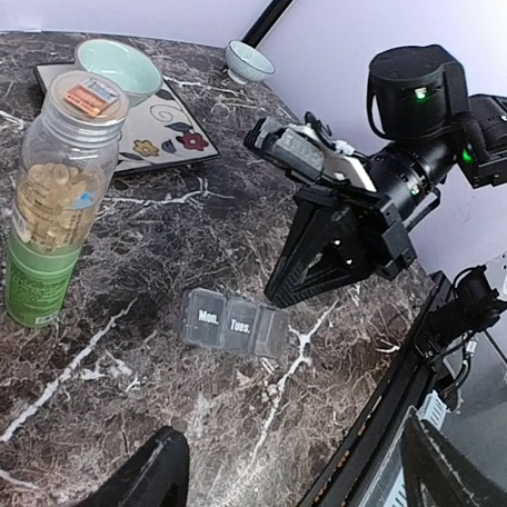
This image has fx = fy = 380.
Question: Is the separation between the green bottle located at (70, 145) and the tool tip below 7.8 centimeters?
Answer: no

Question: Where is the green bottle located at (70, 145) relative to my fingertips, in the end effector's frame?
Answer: 9.5 centimeters left / 6.7 centimeters up / 8.2 centimeters forward

